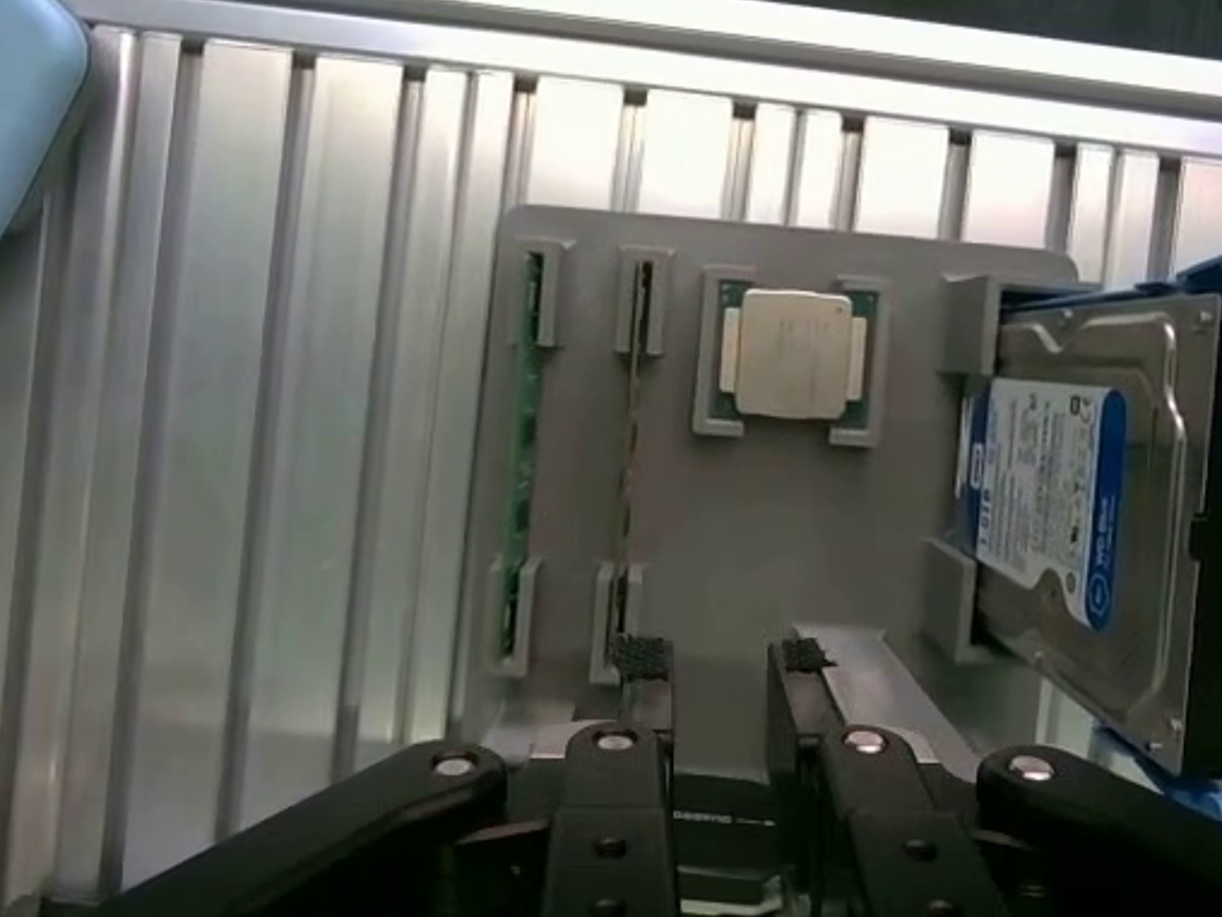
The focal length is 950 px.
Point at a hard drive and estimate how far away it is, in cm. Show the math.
Location: (1134, 540)
Opposite edges: (1119, 734), (1137, 296)
Apparent size = sqrt((1137 - 1119)^2 + (734 - 296)^2) = 438 px
True size ≈ 10.2 cm
Depth = focal length * true size / apparent size = 950 * 10.2 / 438 = 22.1 cm
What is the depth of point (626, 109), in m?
0.348
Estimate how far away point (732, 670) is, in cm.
33.9
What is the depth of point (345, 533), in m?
0.340
